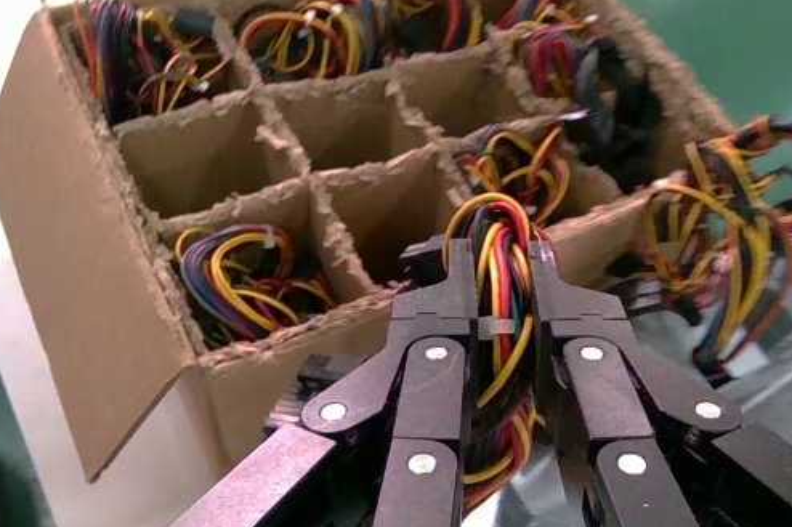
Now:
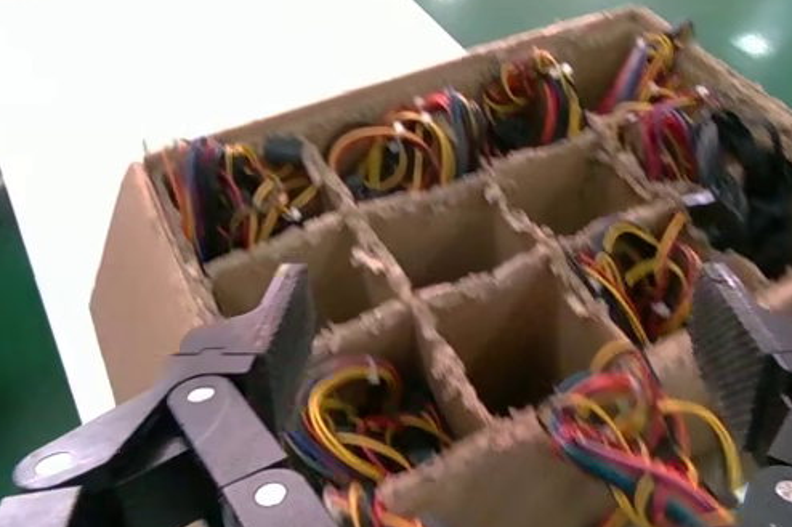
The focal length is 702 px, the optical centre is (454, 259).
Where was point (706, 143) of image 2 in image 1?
[586, 68]
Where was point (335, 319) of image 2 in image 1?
[241, 191]
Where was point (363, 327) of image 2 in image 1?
[263, 197]
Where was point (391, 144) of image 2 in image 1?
[301, 31]
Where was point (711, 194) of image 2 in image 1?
[585, 114]
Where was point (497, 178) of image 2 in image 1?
[398, 76]
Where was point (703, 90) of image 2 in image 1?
[592, 19]
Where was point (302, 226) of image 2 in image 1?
[209, 98]
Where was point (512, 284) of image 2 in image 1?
[402, 173]
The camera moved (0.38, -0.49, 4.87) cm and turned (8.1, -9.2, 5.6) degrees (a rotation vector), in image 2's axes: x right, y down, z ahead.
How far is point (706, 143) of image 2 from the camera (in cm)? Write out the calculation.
In image 1: (586, 68)
Lens distortion: small
With the camera's turn undone = (586, 68) rotated by (-8.1, 9.2, -5.6) degrees = (686, 148)
Parallax in x = 686 − 706 = -20 px
Pixels from centre = 686 − 454 = 232 px
Depth = (focal length × move right − pixels from centre × move ahead) ÷ parallax = (702 × 0.38 − 232 × 4.87) ÷ (-20) = (266.76 − 1129.84) ÷ (-20) = -863.08 ÷ (-20) = 43.2 cm
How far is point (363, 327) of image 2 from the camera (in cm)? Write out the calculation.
In image 1: (263, 197)
Lens distortion: small
With the camera's turn undone = (263, 197) rotated by (-8.1, 9.2, -5.6) degrees = (380, 310)
Parallax in x = 380 − 363 = 17 px
Pixels from centre = 380 − 454 = -74 px
Depth = (focal length × move right − pixels from centre × move ahead) ÷ parallax = (702 × 0.38 − (-74) × 4.87) ÷ 17 = (266.76 − (-360.38)) ÷ 17 = 627.14 ÷ 17 = 36.9 cm
